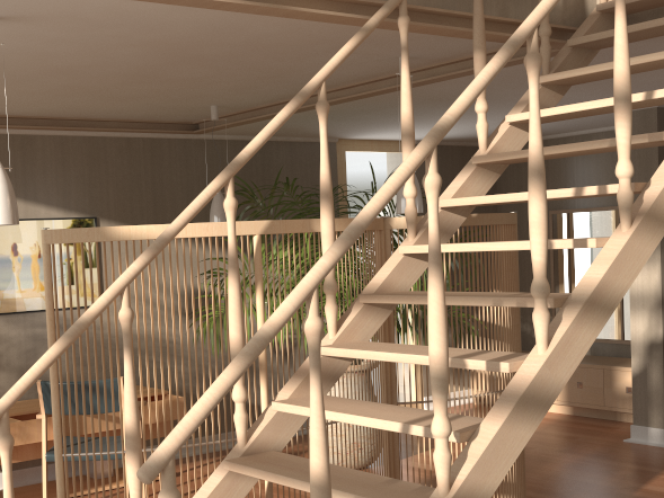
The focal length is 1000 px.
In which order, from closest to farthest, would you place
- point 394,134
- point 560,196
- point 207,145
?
point 560,196
point 207,145
point 394,134

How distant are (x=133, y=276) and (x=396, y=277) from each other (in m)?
1.12

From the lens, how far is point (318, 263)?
94.1 inches

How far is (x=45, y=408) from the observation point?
5.49 metres

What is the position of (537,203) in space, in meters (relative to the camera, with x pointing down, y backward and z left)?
(-0.13, -2.90, -0.58)

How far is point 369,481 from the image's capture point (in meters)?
2.92

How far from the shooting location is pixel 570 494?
5961mm

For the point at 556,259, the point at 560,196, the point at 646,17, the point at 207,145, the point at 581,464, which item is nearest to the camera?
the point at 560,196

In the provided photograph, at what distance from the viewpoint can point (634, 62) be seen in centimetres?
400

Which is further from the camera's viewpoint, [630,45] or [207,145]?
[207,145]

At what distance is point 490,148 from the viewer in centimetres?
416

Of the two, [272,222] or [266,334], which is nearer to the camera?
[266,334]

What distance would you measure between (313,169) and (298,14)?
14.7 ft

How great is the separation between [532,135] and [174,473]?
1.45 meters

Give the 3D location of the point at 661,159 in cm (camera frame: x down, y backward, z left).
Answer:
(-61, -722, -227)

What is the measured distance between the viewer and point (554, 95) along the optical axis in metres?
4.42

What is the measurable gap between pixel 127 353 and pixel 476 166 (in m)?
1.72

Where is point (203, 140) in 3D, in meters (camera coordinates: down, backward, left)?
(-0.82, -7.55, 0.97)

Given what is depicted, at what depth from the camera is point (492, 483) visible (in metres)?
2.73

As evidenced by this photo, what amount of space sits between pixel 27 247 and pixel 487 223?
3.50 meters

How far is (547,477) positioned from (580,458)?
0.61m

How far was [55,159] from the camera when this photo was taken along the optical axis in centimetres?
676

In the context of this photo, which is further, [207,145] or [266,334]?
[207,145]
